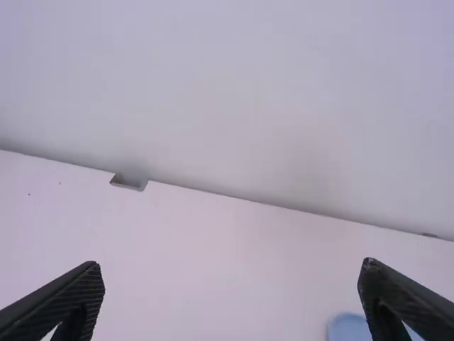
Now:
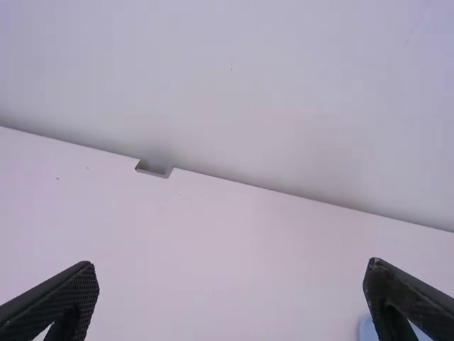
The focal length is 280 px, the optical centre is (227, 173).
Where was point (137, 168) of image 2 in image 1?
[112, 182]
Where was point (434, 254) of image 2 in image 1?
[402, 256]
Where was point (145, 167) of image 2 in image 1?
[119, 180]
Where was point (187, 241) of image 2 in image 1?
[163, 254]
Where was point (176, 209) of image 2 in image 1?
[152, 221]
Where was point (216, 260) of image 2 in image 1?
[193, 271]
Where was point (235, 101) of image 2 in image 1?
[208, 115]
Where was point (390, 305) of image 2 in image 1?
on the gripper
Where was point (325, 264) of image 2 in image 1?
[300, 270]
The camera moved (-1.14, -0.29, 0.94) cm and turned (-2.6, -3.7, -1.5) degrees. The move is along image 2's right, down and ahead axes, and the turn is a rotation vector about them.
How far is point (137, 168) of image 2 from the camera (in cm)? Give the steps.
Match in image 1: (112, 182)
Lens distortion: small
Without the rotation = (112, 182) rotated by (2.6, 3.7, 1.5) degrees = (133, 167)
Parallax in x = 133 - 137 = -4 px, too small to triangulate
Depth by eye ≈ 50.8 cm
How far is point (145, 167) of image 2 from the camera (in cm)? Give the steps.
Match in image 1: (119, 180)
Lens distortion: small
Without the rotation = (119, 180) rotated by (2.6, 3.7, 1.5) degrees = (139, 165)
Parallax in x = 139 - 145 = -6 px, too small to triangulate
Depth by eye ≈ 53.6 cm
